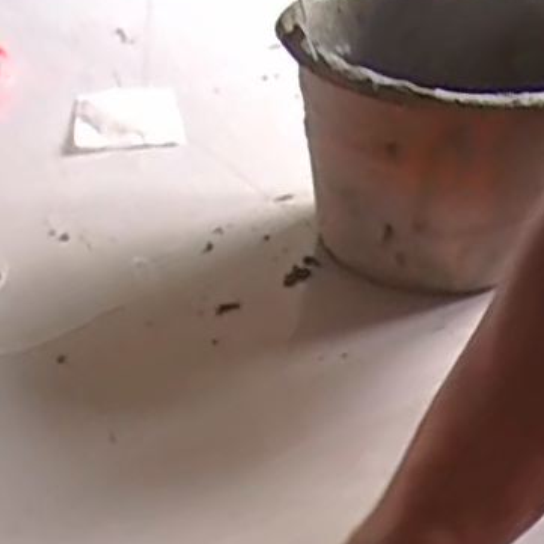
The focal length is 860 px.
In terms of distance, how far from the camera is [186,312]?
0.669 metres

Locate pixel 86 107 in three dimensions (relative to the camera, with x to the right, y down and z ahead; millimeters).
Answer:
(-214, -190, 977)

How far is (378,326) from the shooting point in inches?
25.88

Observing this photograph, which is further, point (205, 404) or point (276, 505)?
point (205, 404)

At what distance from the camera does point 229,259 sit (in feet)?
2.413

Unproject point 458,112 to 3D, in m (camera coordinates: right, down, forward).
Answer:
(0.119, -0.102, 0.554)

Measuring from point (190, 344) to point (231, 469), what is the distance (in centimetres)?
12.6

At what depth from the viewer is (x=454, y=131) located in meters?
0.564

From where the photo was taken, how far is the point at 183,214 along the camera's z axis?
92.0 centimetres

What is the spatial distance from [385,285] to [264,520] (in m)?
0.246

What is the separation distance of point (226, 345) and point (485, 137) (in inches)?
9.26

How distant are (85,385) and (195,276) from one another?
15.4cm

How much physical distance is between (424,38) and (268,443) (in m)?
0.381

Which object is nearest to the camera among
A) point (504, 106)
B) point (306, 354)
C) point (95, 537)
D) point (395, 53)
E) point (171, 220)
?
point (95, 537)

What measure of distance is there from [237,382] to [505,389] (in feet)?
0.988

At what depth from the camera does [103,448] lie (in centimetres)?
55.0

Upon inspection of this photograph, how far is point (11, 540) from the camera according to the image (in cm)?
49.1

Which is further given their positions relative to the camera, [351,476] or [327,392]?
[327,392]

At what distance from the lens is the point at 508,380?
0.330 m

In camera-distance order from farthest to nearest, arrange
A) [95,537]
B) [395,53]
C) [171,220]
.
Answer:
[171,220]
[395,53]
[95,537]

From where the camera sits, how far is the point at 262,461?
0.545 m

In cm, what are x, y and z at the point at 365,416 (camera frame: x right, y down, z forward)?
(6.1, 9.5, 57.3)

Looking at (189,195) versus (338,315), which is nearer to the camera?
(338,315)
